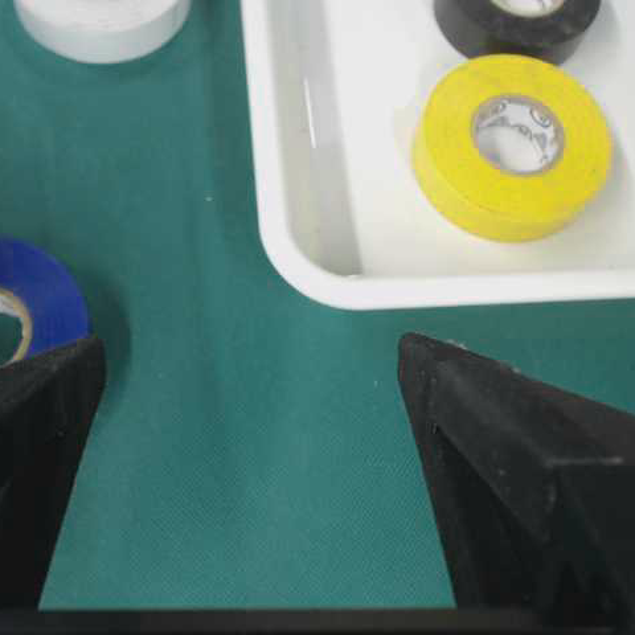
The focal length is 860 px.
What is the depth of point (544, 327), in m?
0.326
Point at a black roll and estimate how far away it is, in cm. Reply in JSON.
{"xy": [476, 27], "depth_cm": 35.1}
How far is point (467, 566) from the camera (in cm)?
11.9
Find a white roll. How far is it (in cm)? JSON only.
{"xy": [91, 32], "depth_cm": 34.1}
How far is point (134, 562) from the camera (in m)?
0.281
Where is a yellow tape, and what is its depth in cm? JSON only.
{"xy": [503, 205], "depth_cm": 32.1}
